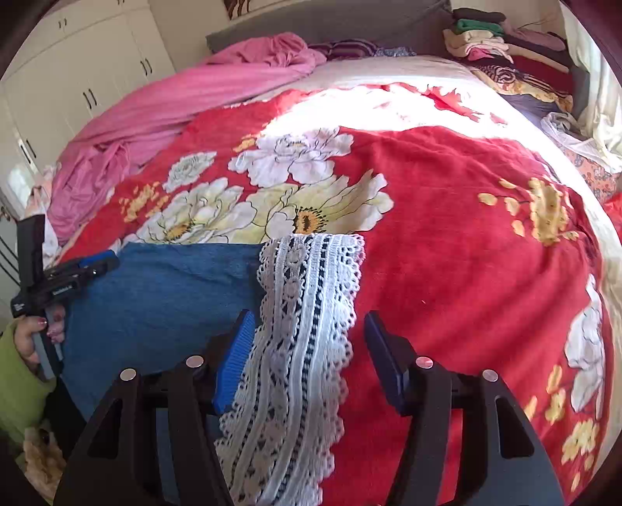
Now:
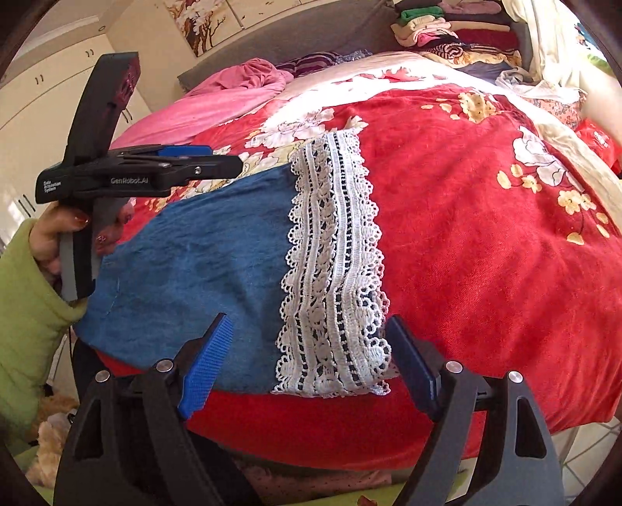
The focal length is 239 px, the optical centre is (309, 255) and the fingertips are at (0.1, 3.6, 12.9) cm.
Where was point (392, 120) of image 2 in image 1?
[431, 210]
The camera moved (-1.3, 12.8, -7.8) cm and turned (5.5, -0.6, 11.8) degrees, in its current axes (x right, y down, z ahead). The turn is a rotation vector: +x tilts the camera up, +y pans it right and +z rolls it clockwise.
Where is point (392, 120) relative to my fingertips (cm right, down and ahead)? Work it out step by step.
Same point in image 1: (431, 210)
Lens distortion: too large to triangulate
Depth ≈ 24.4 cm
Right of the camera ≈ 10.1 cm
Down from the camera ≈ -16.3 cm
From the fingertips = (right, down, depth) - fingertips = (10.1, -16.3, 24.4) - (0.1, 3.6, 12.9) = (10.0, -19.9, 11.5) cm
Is that point where the fingertips would close? no
